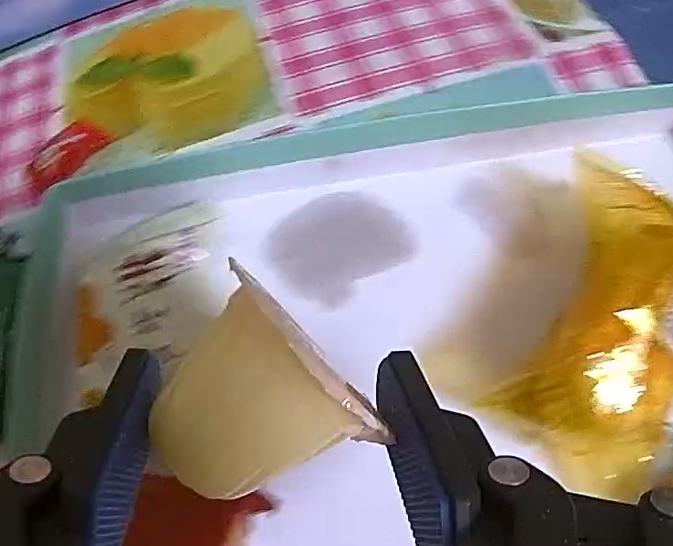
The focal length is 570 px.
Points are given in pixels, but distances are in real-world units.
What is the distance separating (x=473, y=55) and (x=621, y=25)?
0.300 ft

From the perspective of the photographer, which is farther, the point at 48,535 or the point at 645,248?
the point at 645,248

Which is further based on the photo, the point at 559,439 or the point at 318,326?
the point at 318,326

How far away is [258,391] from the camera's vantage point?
0.328 ft

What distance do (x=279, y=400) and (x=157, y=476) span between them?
0.284 feet

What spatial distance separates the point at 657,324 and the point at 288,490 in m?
0.128

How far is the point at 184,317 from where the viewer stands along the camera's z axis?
0.189m

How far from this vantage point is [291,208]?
0.738ft

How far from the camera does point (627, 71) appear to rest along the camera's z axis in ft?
0.786

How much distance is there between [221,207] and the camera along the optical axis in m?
0.225

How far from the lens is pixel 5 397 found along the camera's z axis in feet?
0.598

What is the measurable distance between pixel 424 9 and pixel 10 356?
255 millimetres

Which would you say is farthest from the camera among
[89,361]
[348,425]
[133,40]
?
[133,40]

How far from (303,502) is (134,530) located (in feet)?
0.184

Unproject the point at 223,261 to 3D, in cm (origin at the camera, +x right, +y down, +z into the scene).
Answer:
(-4.2, -0.4, 20.8)

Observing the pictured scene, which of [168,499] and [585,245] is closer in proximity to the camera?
[168,499]

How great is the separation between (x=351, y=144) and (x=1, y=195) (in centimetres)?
18.0

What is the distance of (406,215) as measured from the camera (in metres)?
0.219

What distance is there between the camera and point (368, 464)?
0.182 meters

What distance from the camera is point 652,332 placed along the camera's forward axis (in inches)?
5.77

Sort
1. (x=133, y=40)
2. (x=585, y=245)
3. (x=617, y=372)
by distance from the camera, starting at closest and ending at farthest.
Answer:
(x=617, y=372) < (x=585, y=245) < (x=133, y=40)

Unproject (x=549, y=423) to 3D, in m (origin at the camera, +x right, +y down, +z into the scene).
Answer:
(0.066, 0.047, 0.160)

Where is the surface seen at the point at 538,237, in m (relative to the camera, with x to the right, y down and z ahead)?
(0.079, -0.012, 0.209)
